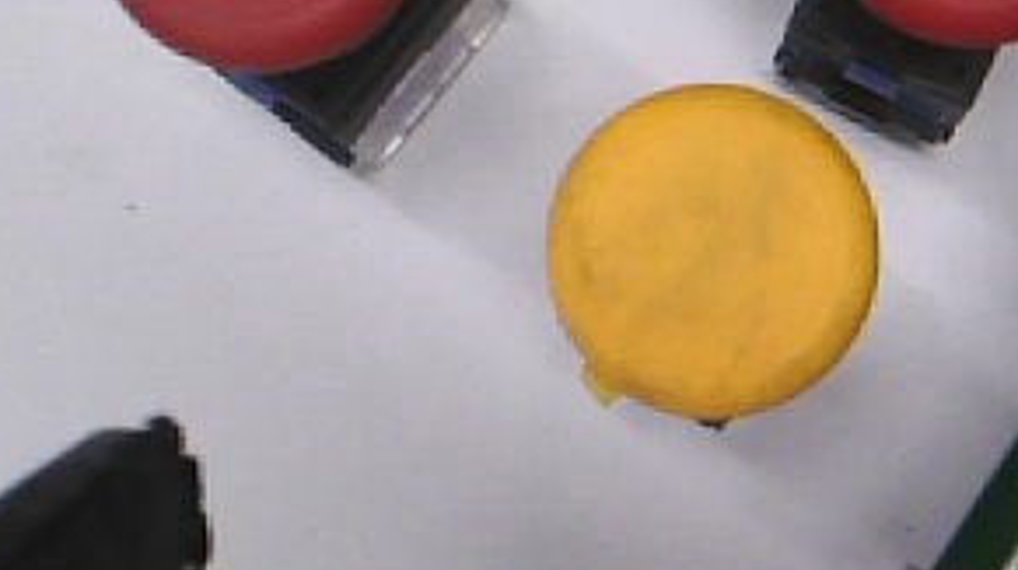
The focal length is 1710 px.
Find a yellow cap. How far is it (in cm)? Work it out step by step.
Pixel: (711, 215)
Endpoints: (713, 85), (713, 421)
Span in the image = 421 - 85 = 336 px
Physical span ~ 3.8 cm
Distance from the camera = focal length * physical span / span in the image = 1710 * 3.8 / 336 = 19.3 cm
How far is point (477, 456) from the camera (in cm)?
26.1
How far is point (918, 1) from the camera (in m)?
0.198
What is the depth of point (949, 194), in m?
0.270
